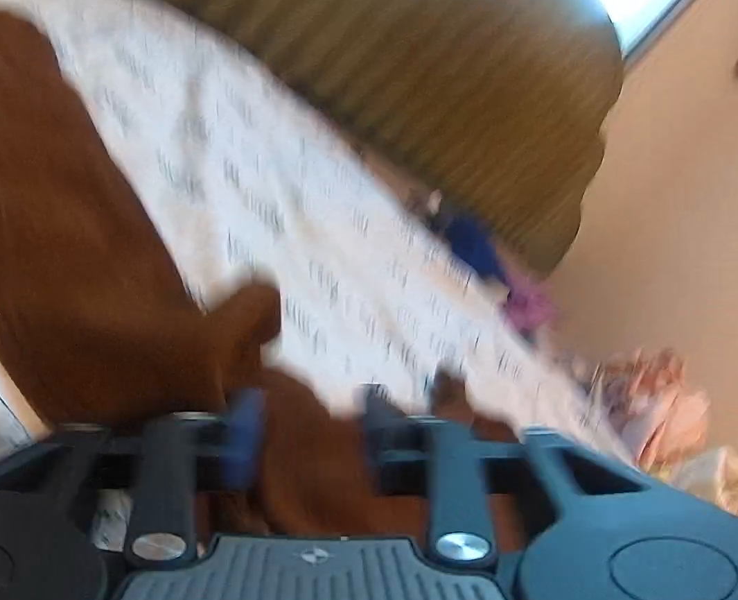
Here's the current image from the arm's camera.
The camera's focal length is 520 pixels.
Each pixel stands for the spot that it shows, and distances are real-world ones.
Straight-line distance, the point at 222,139 to the point at 305,101: 72 centimeters.
The point at 657,501 sits 7 centimeters from the camera.
Along the camera's viewing axis, the point at 681,186 is 195 centimeters out.
The point at 624,27 sits deeper in the scene than the point at 305,101, by 40 centimeters.
The point at 222,139 lies at roughly 36 centimeters from the camera.
